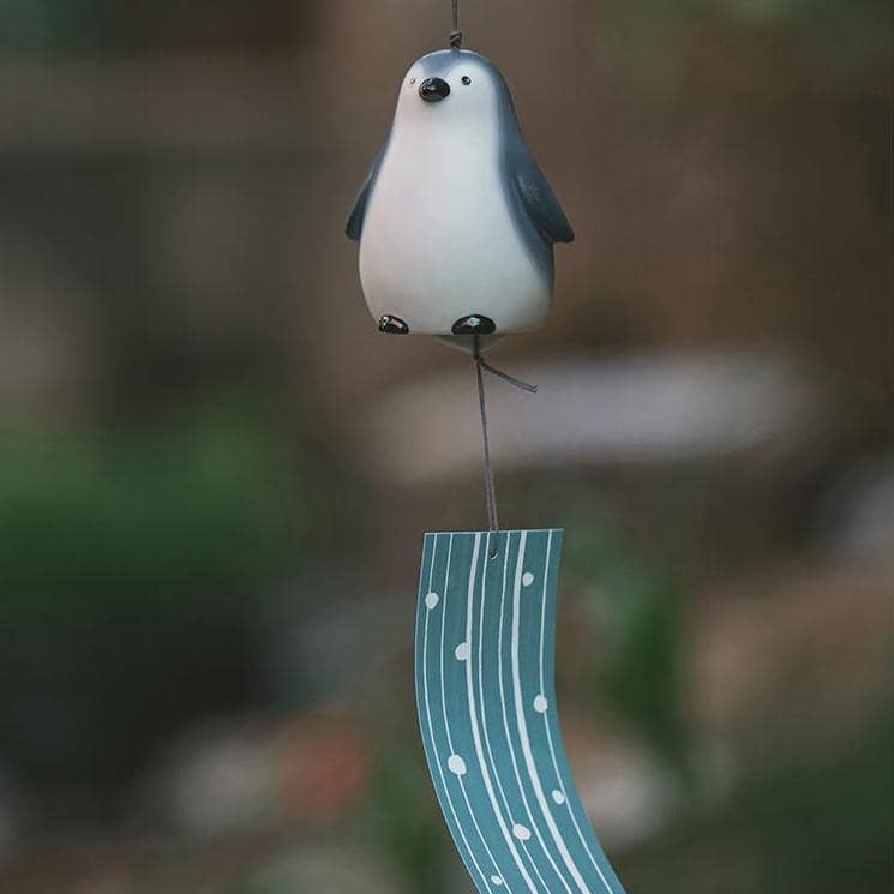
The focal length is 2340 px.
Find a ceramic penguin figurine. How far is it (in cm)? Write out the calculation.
Position in the image: (457, 210)
Opposite edges: (450, 49), (462, 340)
Apparent size = sqrt((462 - 450)^2 + (340 - 49)^2) = 291 px
Physical size: about 7.4 cm
Depth = focal length * physical size / apparent size = 2340 * 7.4 / 291 = 59.5 cm
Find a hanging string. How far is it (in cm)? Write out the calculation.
Position in the image: (484, 429)
Opposite edges: (477, 335), (493, 553)
Apparent size = sqrt((493 - 477)^2 + (553 - 335)^2) = 219 px
Physical size: about 5.6 cm
Depth = focal length * physical size / apparent size = 2340 * 5.6 / 219 = 59.8 cm
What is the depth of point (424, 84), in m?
0.594
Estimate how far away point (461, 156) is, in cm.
59.6
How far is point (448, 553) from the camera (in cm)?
60.1
